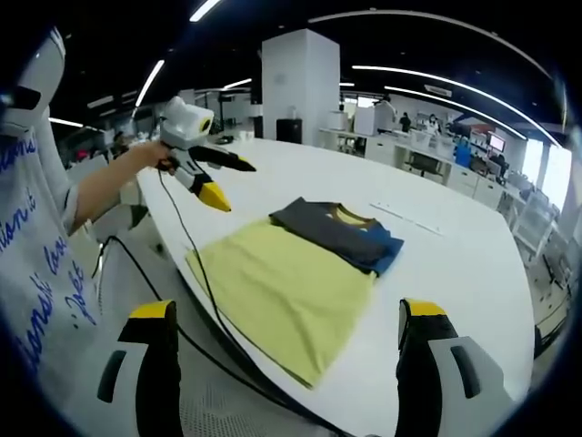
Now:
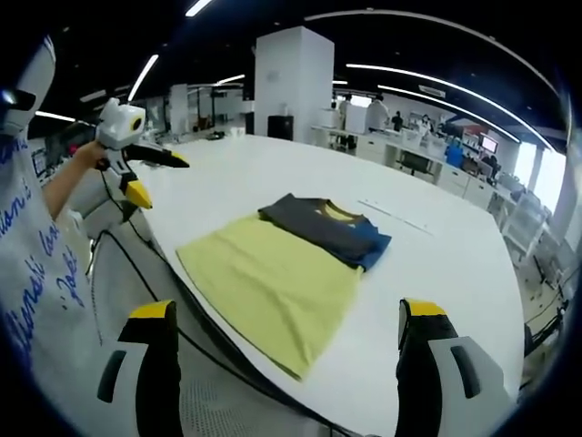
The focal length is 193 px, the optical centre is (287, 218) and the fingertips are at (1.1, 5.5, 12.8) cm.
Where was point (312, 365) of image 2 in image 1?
[324, 373]
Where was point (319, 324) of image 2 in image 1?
[331, 331]
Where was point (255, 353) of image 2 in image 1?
[267, 362]
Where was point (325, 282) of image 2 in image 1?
[337, 288]
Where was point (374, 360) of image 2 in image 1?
[384, 366]
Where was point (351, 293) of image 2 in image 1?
[364, 299]
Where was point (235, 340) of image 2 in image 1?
[247, 348]
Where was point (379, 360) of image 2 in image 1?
[389, 366]
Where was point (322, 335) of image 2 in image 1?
[334, 342]
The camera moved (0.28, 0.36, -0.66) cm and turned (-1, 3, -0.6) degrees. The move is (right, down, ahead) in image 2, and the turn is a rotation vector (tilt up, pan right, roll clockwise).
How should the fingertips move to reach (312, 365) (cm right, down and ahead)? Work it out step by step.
Match in image 1: (324, 373)
Lens distortion: too large to triangulate
Depth ≈ 21.1 cm
Right of the camera ≈ 3.4 cm
Down from the camera ≈ 20.5 cm
Offset = (right, down, depth) - fingertips = (3.4, 20.5, 21.1) - (1.1, 5.5, 12.8) = (2.3, 15.0, 8.3) cm
Between the fingers? no
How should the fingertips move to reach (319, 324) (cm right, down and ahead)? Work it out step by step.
Match in image 1: (331, 331)
Lens distortion: too large to triangulate
Depth ≈ 26.6 cm
Right of the camera ≈ 5.0 cm
Down from the camera ≈ 16.5 cm
Offset = (right, down, depth) - fingertips = (5.0, 16.5, 26.6) - (1.1, 5.5, 12.8) = (3.9, 11.0, 13.8) cm
Between the fingers? no
